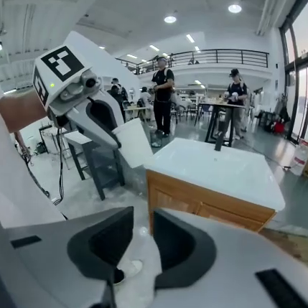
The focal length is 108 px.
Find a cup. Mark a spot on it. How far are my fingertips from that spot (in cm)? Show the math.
Where the fingertips would meet: pixel (138, 204), depth ≈ 10.7 cm
Cup: pixel (131, 142), depth ≈ 19.6 cm
Ahead = object depth − fingertip depth = 19.6 − 10.7 = 8.9 cm
Right of the fingertips ≈ -1.8 cm
Down from the fingertips ≈ -7.2 cm
Total distance = √(ahead² + right² + down²) = √(8.9² + (-1.8)² + (-7.2)²) = 11.6 cm
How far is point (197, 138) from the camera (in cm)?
220.3
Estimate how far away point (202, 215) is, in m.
0.413
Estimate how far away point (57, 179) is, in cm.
161.5
